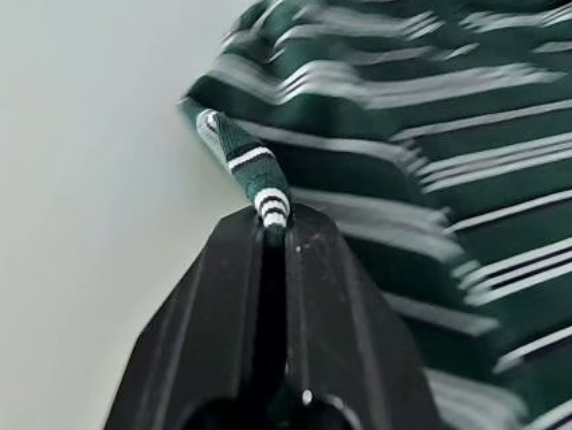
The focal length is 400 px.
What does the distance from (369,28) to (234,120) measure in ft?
0.282

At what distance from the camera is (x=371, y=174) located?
4.59 inches

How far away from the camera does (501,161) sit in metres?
0.143

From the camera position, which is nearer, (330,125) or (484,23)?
(330,125)

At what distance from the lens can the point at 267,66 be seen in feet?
0.452

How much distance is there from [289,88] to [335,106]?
16mm

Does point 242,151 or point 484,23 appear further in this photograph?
point 484,23

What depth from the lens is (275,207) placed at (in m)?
0.082

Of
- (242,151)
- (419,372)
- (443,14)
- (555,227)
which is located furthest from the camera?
(443,14)

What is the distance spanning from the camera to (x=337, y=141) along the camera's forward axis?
120 mm

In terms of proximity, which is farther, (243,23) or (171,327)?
(243,23)

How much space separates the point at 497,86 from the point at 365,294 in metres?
0.141

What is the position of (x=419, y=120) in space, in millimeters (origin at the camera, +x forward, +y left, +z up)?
(142, -48, 34)

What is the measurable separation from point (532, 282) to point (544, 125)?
7.4 centimetres

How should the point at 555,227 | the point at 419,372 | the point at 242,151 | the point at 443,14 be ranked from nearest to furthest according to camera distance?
the point at 419,372, the point at 242,151, the point at 555,227, the point at 443,14

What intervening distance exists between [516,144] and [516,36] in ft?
0.230

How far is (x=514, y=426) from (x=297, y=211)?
78mm

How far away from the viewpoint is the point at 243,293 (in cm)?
6.3

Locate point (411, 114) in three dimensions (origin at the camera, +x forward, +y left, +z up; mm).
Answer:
(142, -45, 36)

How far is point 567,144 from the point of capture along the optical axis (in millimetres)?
155

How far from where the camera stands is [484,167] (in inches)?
5.46

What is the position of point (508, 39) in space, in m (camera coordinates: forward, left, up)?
(0.183, -0.102, 0.081)

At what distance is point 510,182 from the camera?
0.138 m
